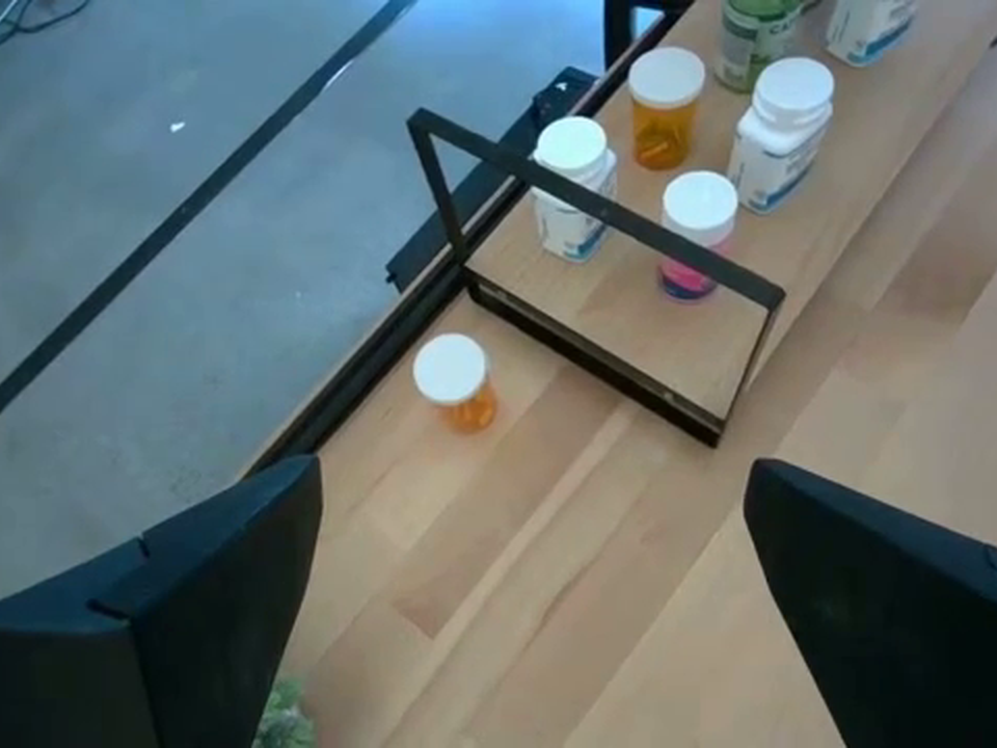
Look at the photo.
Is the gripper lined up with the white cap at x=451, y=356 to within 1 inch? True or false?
false
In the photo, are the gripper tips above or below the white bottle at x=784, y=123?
below
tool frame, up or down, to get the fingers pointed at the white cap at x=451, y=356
down
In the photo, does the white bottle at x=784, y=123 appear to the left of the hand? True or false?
false
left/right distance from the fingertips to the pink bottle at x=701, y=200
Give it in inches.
4.3 inches to the right
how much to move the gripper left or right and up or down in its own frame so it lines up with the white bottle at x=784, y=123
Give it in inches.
6.4 inches to the right, then 2.5 inches up
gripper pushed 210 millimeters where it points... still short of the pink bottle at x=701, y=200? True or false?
true
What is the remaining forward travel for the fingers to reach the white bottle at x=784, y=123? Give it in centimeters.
30.3 centimeters
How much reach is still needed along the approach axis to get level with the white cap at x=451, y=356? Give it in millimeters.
293 millimeters
